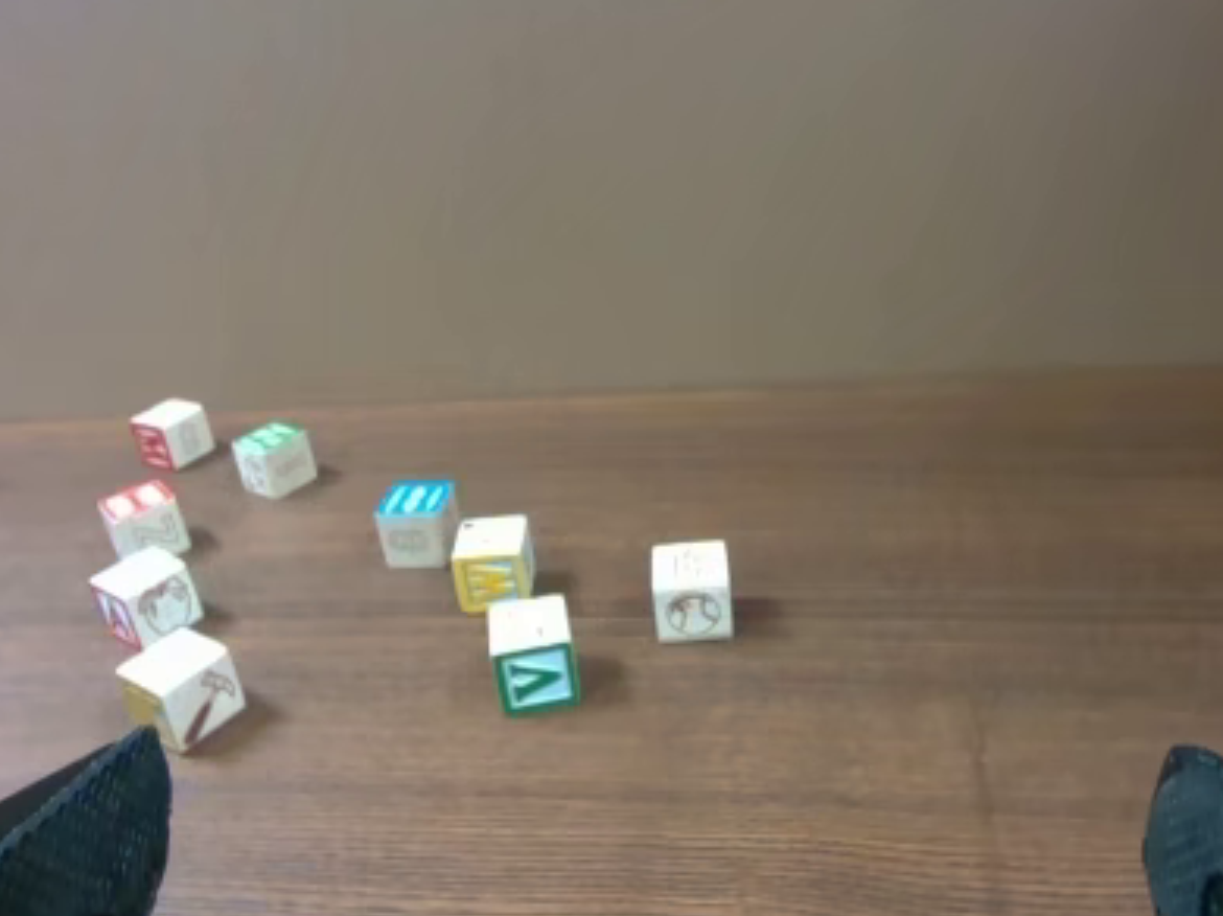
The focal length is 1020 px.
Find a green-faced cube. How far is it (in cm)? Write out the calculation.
Position in the image: (531, 654)
Edge pixels: (523, 601), (542, 709)
Apparent size = √((542 − 523)² + (709 − 601)²) = 110 px
True size ≈ 4.0 cm
Distance = focal length × true size ÷ apparent size = 1020 × 4.0 ÷ 110 = 37.1 cm
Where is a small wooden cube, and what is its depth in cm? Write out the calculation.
Position in the image: (183, 688)
Edge pixels: (137, 718), (230, 660)
Apparent size = √((230 − 137)² + (718 − 660)²) = 110 px
True size ≈ 3.8 cm
Distance = focal length × true size ÷ apparent size = 1020 × 3.8 ÷ 110 = 35.2 cm
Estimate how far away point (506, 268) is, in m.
0.610
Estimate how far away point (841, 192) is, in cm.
57.2
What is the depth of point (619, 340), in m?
0.624
